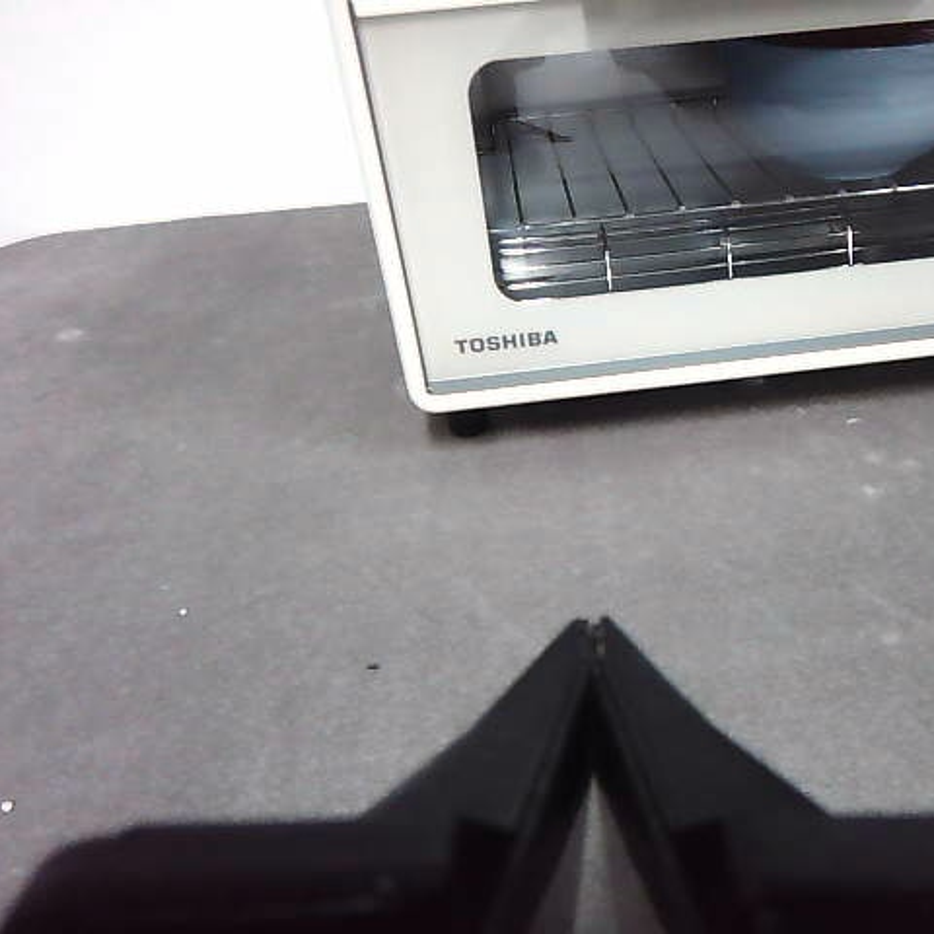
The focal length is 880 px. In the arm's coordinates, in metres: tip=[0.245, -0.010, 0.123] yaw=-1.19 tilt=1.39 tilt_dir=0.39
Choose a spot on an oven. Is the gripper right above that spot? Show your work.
Oven: at (884, 156)
Where the gripper would land: below the picture
Error right in the picture ≈ 0.109 m
Error up in the picture ≈ 0.255 m
Picture right, in the arm's axes = (cos(yaw), sin(yaw)) = (cos(-1.19), sin(-1.19)) = (0.372, -0.928)
Picture up, in the arm's axes = (-sin(yaw), cos(yaw)) = (0.928, 0.372)
Move = error right × picture right + error up × picture up = 0.109 × (0.372, -0.928) + 0.255 × (0.928, 0.372) = (0.277, -0.006) m
Goal = tip + move = (0.245, -0.010) + (0.277, -0.006) = (0.522, -0.016) m
Distance to move = √(0.277² + (-0.006)²) = 0.277 m
Lined up (within 0.02 m)? 0.277 ≥ 0.02, so no
